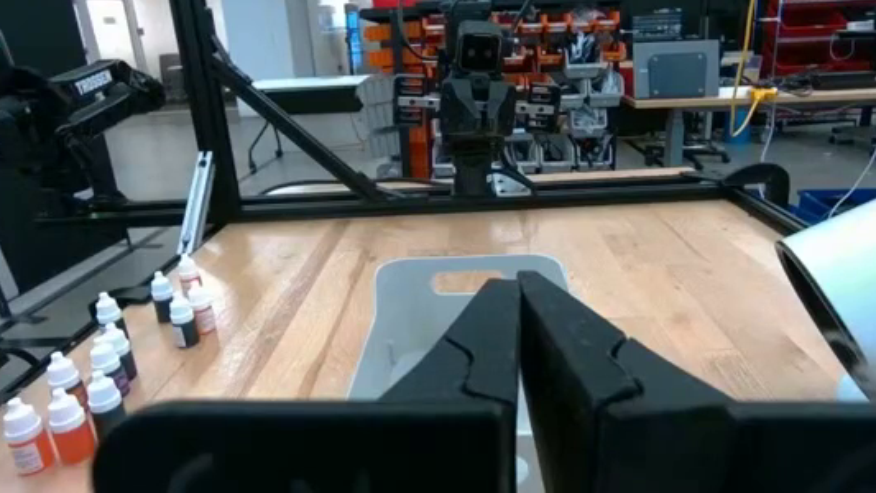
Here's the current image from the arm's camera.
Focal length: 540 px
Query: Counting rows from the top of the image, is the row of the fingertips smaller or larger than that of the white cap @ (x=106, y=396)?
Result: smaller
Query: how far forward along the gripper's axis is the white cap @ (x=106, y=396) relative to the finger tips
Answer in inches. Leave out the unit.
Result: 7.3
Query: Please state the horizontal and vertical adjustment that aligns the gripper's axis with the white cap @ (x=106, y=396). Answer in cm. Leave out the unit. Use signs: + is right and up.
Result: [-24.5, -18.6]
